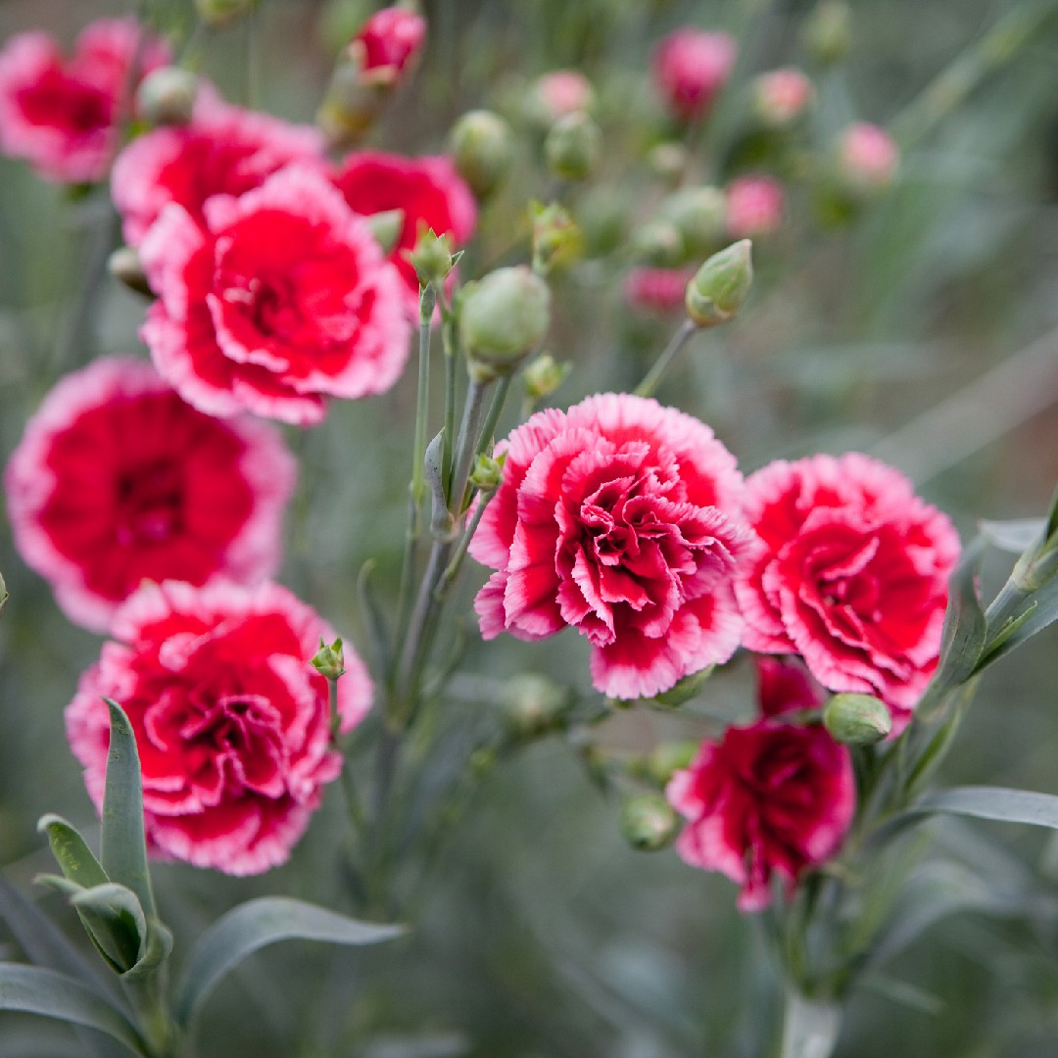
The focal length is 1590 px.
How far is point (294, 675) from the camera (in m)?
0.234
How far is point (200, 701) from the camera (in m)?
0.237
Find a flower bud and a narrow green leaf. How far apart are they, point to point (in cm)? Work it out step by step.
Flower bud: pixel (503, 319), depth ~ 20.5 cm
Narrow green leaf: pixel (261, 935), depth ~ 23.4 cm
Offset across the image ~ 9.4 cm
Depth offset = 23.4 - 20.5 = 2.9 cm
Distance = sqrt(offset across the image**2 + depth offset**2) = sqrt(9.4**2 + 2.9**2) = 9.8 cm
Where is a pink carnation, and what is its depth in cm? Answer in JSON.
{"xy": [218, 718], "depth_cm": 23.9}
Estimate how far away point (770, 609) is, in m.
0.230
